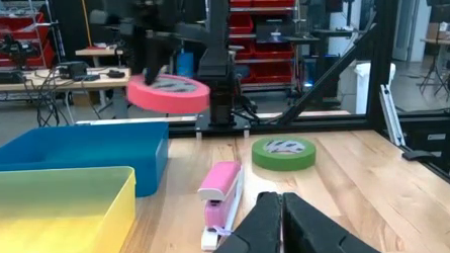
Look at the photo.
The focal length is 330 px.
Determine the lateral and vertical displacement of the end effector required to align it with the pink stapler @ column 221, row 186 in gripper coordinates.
left 4.3 centimeters, down 9.6 centimeters
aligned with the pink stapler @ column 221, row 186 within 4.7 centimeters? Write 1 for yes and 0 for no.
0
